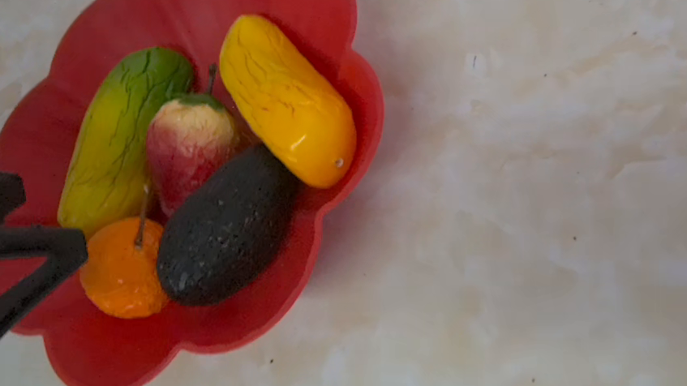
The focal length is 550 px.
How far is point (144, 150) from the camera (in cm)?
32.2
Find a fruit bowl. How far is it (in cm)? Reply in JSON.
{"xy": [177, 10], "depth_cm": 35.9}
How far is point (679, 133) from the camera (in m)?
0.268
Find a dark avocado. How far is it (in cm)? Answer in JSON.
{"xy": [225, 230], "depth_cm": 27.3}
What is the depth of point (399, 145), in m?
0.313
